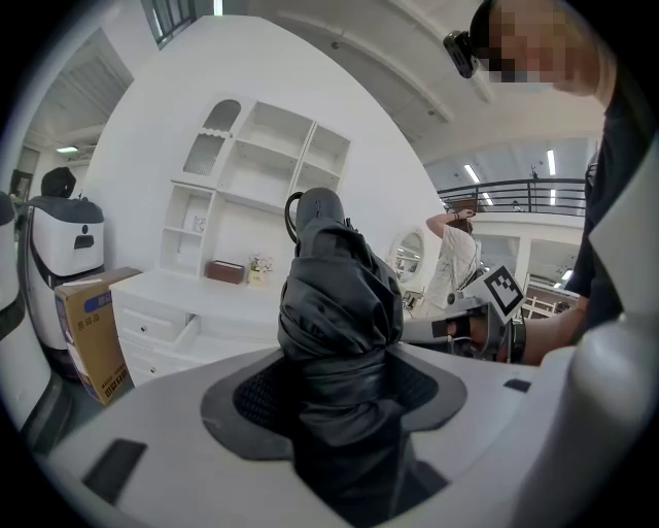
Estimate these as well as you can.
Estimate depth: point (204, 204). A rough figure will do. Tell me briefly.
Point (204, 204) appears at a camera distance of 849 millimetres.
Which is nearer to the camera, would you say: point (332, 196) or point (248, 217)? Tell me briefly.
Comparing how far point (332, 196) and point (248, 217) are from the camera, the nearer is point (332, 196).
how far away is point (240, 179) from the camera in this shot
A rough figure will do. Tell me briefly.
The z-distance from the camera to point (240, 179) is 911 millimetres.
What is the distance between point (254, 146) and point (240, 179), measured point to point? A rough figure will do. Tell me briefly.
The segment joining point (254, 146) and point (240, 179) has a length of 272 millimetres.
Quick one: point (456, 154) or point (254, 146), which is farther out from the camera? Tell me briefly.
When point (254, 146) and point (456, 154) are compared by camera distance, the farther is point (456, 154).
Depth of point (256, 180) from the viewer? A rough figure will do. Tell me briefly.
In this image, the depth of point (256, 180) is roughly 955 millimetres.
